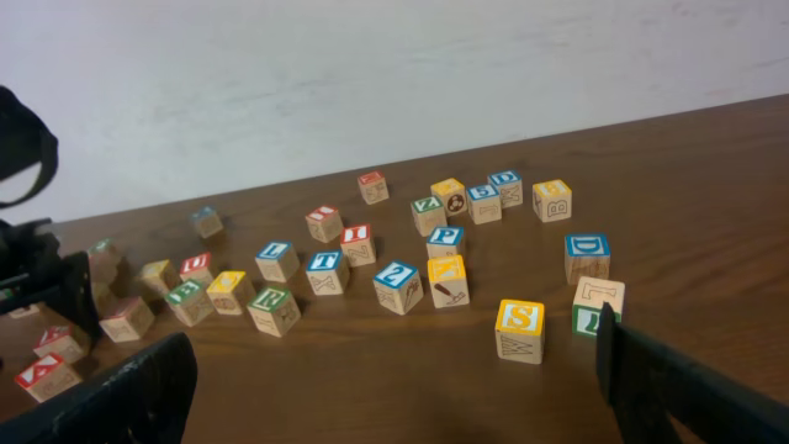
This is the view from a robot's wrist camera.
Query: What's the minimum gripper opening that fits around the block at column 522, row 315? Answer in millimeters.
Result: 31 mm.
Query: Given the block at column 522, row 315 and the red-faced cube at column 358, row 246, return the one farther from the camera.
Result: The red-faced cube.
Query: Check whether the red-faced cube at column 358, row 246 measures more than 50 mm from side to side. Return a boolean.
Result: False
